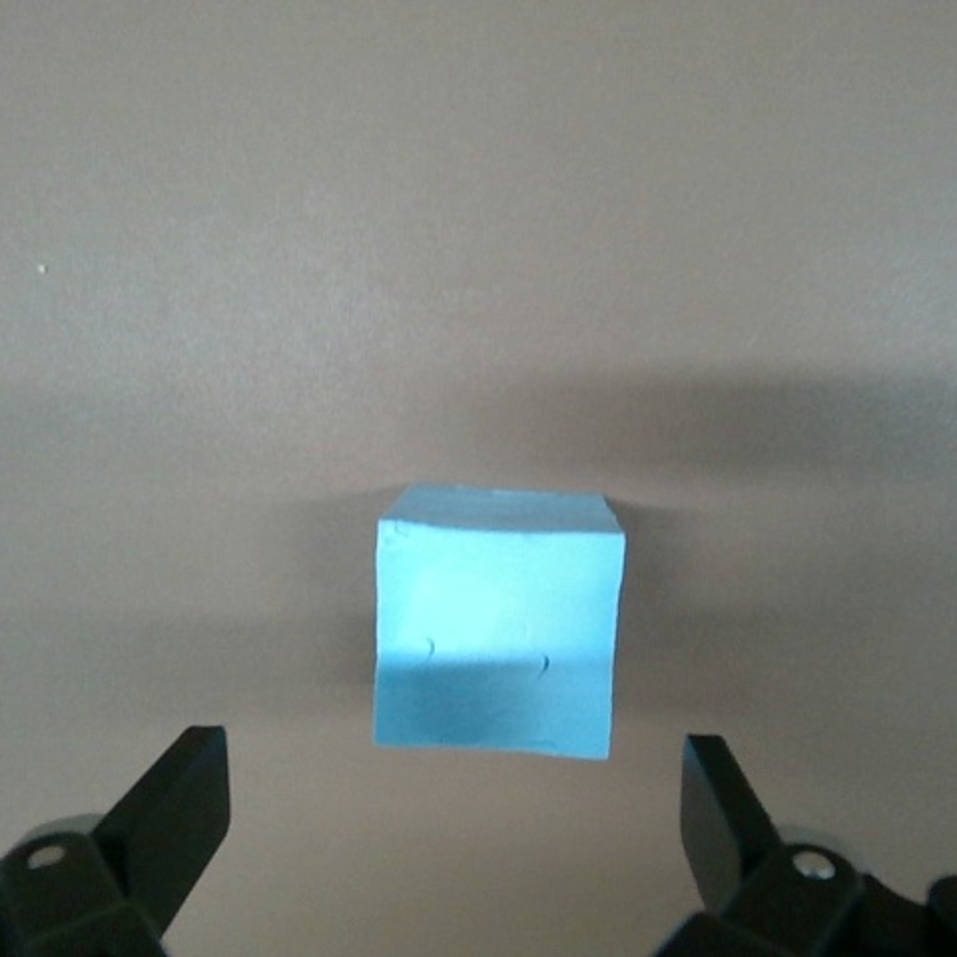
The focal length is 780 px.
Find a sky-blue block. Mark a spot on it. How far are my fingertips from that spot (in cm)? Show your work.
Where the fingertips would meet: at (456, 779), depth ≈ 16.4 cm
Sky-blue block: at (501, 583), depth ≈ 18.6 cm
Ahead = object depth - fingertip depth = 18.6 - 16.4 = 2.2 cm
Right of the fingertips ≈ 1.0 cm
Down from the fingertips ≈ -3.9 cm
Distance = √(ahead² + right² + down²) = √(2.2² + 1.0² + (-3.9)²) = 4.6 cm
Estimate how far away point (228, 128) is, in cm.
22.8
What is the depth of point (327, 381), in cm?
23.8
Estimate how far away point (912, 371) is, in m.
0.234
